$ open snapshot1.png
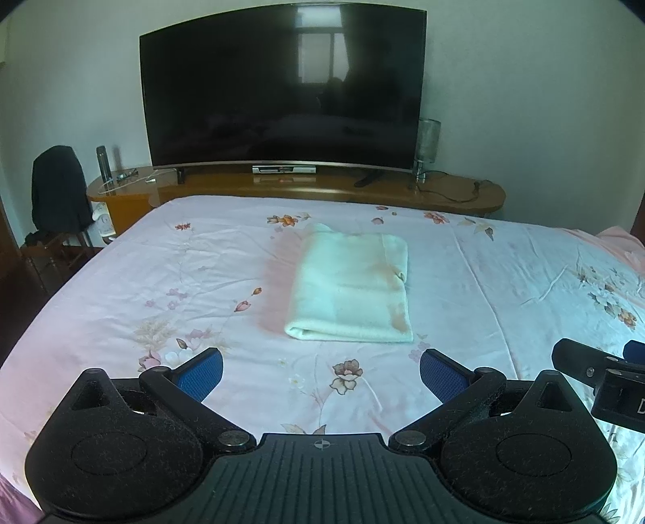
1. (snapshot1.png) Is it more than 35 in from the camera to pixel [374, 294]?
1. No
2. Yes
1.
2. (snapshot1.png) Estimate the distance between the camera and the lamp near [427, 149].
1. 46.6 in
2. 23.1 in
1.
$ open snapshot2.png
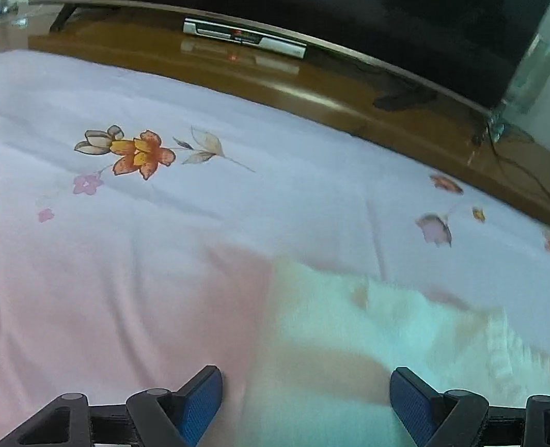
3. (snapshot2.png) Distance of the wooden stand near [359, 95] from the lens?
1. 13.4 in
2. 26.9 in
2.
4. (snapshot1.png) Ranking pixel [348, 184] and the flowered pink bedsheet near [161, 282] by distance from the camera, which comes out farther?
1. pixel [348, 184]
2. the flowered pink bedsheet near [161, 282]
1.
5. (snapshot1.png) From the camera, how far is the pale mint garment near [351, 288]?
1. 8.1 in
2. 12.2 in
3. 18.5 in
3.
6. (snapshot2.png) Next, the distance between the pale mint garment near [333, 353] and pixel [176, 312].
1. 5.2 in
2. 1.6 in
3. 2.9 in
3.
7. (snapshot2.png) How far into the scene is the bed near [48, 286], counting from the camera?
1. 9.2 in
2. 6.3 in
2.
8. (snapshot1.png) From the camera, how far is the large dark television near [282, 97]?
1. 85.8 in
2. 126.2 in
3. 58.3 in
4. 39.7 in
4.
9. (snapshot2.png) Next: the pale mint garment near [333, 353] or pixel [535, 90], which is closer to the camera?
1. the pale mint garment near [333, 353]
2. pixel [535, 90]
1.
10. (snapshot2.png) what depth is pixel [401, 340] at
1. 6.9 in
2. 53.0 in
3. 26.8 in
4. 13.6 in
1.
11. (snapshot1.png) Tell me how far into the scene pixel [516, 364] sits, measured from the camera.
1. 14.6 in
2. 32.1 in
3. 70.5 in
1.
